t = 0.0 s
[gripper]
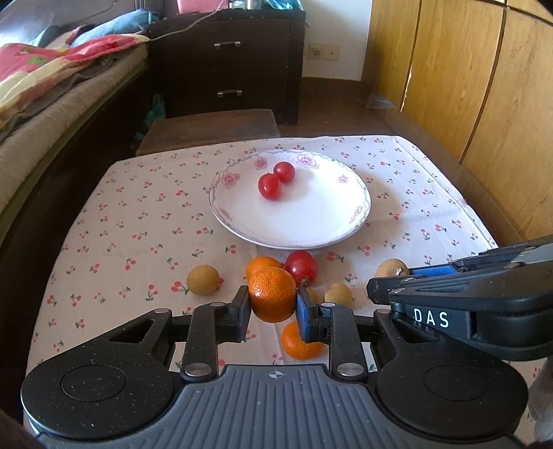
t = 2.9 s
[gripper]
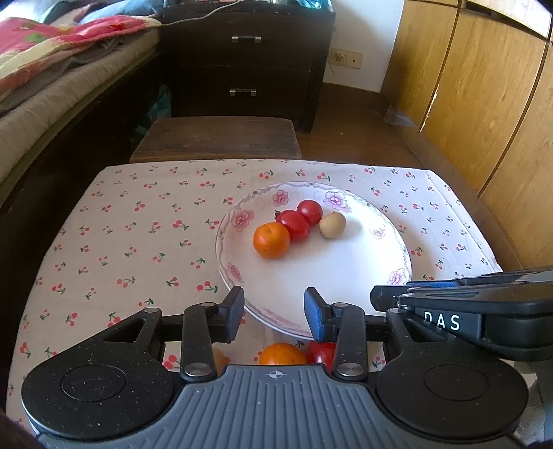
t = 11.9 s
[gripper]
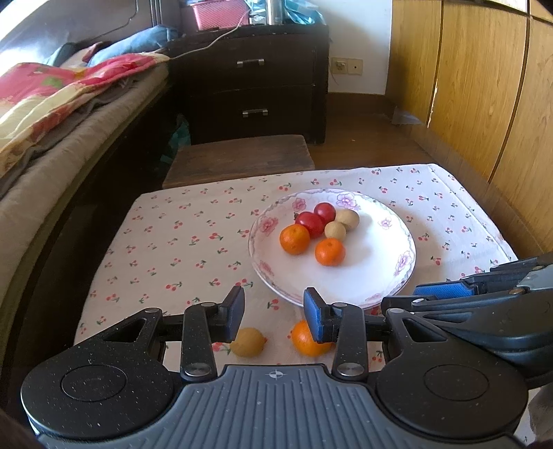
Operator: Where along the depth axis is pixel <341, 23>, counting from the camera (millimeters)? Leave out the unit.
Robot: 931
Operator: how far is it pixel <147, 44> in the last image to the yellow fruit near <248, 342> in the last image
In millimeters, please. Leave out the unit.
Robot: 980
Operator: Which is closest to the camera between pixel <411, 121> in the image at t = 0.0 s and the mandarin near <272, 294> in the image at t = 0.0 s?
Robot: mandarin near <272, 294> in the image at t = 0.0 s
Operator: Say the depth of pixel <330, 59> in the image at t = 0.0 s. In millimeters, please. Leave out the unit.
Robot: 1147
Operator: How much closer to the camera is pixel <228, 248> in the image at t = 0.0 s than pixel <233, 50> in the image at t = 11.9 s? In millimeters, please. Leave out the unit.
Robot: 434
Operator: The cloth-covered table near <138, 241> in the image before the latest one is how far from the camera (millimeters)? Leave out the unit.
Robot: 252
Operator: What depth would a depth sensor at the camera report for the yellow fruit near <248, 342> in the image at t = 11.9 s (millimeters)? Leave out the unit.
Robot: 209
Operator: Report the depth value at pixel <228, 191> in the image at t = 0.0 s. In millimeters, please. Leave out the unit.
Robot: 312
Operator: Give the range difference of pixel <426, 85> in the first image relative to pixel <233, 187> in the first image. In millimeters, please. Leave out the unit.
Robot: 434
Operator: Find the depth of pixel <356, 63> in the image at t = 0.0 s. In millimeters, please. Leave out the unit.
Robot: 1172
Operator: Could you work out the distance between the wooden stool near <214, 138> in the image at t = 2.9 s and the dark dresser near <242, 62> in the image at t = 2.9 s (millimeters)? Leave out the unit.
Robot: 517
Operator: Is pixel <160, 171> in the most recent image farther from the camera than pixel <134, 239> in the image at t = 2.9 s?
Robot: Yes.
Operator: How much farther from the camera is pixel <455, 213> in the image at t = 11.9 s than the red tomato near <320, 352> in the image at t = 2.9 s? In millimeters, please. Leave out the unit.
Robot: 160
